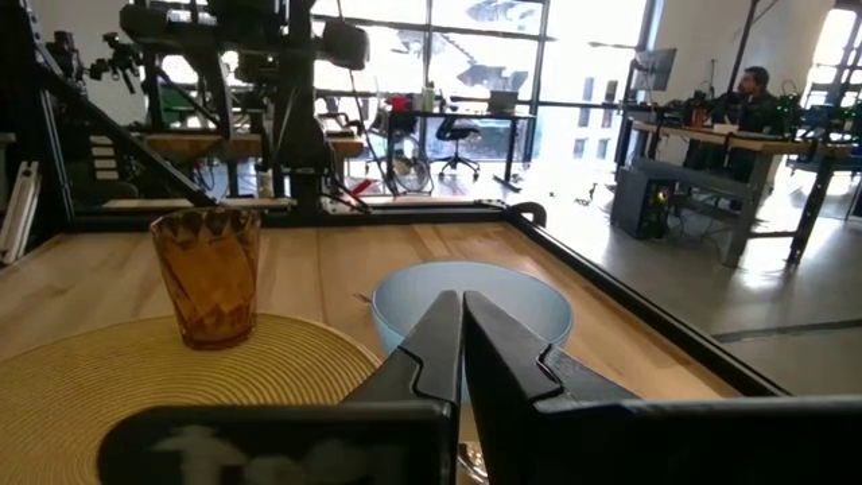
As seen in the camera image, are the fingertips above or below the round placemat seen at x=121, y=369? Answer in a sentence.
The fingertips appear above the round placemat seen at x=121, y=369 in the camera image.
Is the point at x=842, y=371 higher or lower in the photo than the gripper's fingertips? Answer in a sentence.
In the photo, the point at x=842, y=371 appears lower than the gripper's fingertips.
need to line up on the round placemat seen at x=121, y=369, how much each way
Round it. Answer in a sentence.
Move 27 cm left and 17 cm down.
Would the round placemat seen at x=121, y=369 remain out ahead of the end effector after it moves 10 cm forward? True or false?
true
